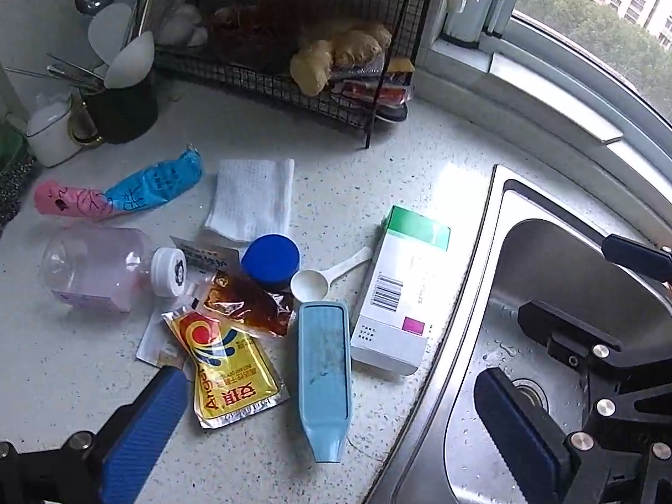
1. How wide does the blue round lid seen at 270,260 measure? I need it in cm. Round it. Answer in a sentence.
From the image, the width of the blue round lid seen at 270,260 is estimated at 4 cm.
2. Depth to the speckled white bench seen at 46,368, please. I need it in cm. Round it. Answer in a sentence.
The speckled white bench seen at 46,368 is at a depth of 22 cm.
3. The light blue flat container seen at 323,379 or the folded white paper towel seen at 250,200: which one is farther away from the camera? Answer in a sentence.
Comparing how far the light blue flat container seen at 323,379 and the folded white paper towel seen at 250,200 are from the camera, the farther is the folded white paper towel.
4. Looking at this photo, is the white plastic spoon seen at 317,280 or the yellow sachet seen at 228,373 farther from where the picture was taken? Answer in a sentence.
Out of the white plastic spoon seen at 317,280 and the yellow sachet seen at 228,373, the one further from the camera is the white plastic spoon.
